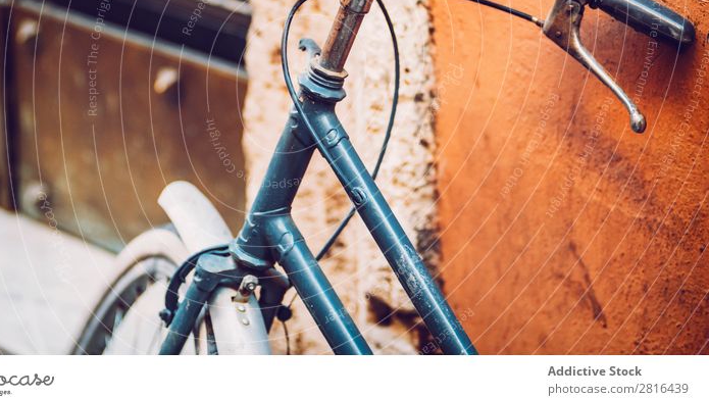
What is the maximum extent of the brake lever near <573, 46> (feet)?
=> 0.5 feet
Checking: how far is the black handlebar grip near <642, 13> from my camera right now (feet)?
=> 4.1 feet
